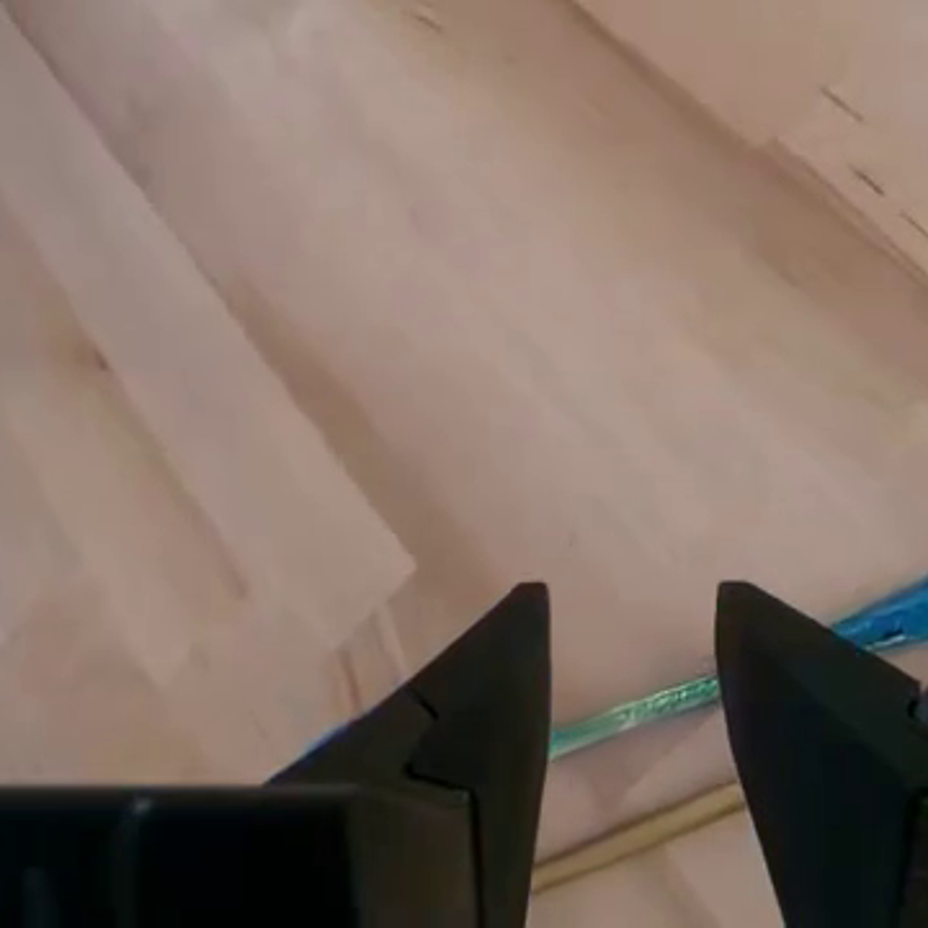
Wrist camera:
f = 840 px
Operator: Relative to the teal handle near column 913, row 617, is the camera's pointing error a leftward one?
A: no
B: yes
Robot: B
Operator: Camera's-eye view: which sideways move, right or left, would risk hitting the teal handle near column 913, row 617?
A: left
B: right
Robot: B
